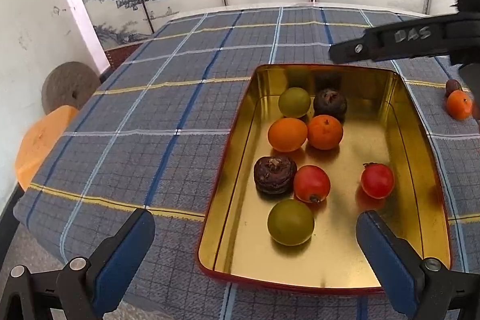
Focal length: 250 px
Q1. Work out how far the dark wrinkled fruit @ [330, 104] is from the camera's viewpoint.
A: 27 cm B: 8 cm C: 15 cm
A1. A

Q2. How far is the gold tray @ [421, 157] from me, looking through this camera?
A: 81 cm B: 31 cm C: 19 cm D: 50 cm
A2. C

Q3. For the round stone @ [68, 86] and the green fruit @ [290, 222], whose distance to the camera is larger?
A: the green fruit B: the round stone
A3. B

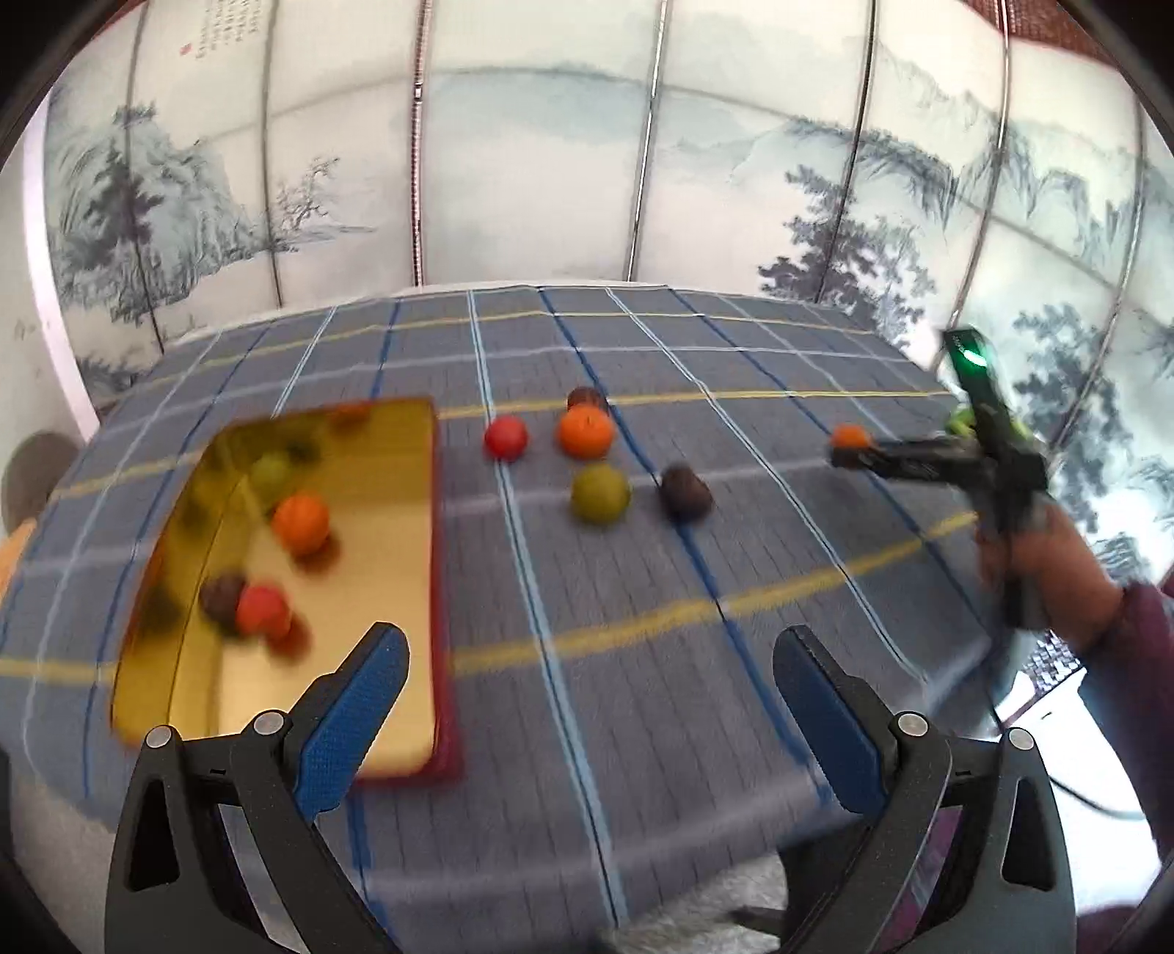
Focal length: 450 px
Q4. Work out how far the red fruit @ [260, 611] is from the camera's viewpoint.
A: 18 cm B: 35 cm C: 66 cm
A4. A

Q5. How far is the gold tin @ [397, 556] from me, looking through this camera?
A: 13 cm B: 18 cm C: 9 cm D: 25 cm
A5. D

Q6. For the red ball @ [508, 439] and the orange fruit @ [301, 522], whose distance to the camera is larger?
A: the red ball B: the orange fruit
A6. A

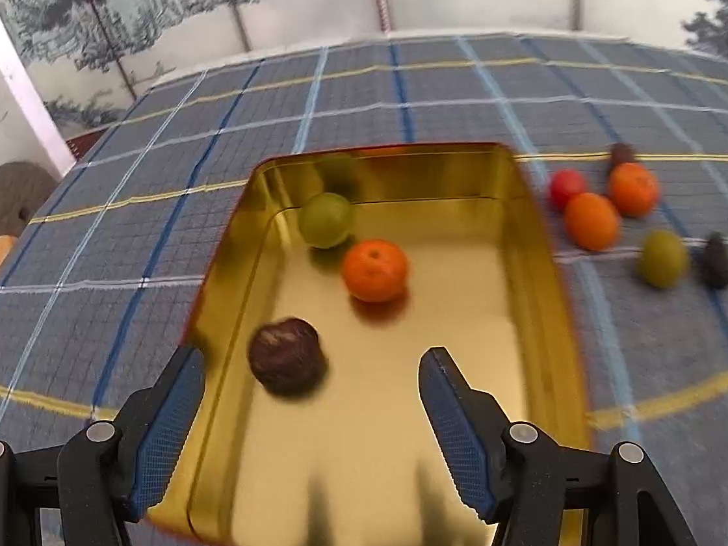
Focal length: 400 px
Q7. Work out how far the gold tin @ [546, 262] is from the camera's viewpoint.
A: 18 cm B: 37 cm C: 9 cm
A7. A

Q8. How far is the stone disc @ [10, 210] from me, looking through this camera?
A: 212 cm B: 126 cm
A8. B

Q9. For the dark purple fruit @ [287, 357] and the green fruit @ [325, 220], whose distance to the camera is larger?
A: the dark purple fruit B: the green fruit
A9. B

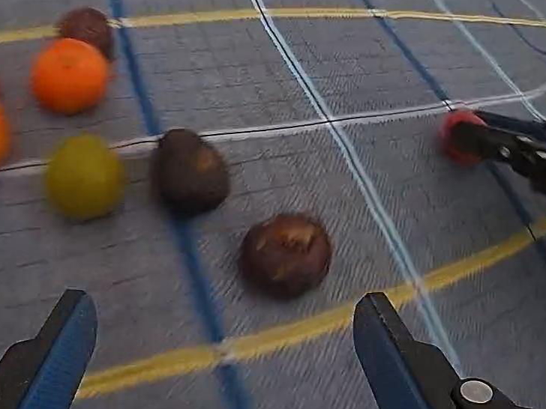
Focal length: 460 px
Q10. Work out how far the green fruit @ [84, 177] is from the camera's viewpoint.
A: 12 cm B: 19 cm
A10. B

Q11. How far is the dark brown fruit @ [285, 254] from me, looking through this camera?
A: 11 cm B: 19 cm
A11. B

